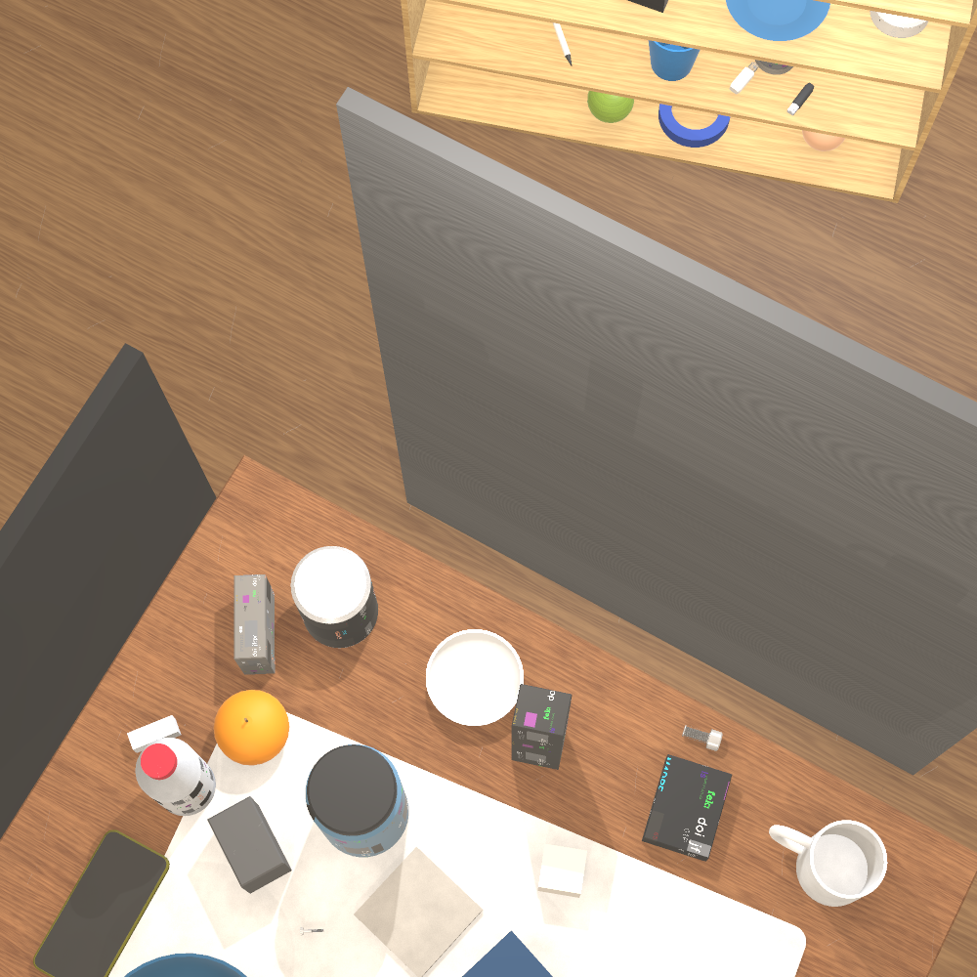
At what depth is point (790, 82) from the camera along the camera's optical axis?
279.1cm

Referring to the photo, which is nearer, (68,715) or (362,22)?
(68,715)

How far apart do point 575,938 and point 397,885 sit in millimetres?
172

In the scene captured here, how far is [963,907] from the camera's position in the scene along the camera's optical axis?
259.9 cm

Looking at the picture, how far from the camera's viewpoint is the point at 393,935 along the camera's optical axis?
171.4cm

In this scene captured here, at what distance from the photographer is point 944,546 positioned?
182.0 cm

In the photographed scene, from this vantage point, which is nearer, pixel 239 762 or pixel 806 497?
pixel 239 762

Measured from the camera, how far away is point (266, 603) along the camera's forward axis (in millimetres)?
1752

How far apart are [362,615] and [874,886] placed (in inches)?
20.57

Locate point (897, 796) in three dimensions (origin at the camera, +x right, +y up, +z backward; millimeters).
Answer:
(582, -439, -2646)

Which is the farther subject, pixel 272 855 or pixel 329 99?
pixel 329 99

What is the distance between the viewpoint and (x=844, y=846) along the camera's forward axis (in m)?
1.739

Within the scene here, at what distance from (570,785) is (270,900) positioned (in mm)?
300

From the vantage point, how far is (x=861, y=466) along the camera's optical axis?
175.0 centimetres

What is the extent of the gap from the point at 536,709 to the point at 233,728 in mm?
302

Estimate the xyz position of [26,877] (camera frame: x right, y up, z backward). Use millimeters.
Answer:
(-433, -365, -1742)

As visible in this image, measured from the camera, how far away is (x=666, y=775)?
173.7cm
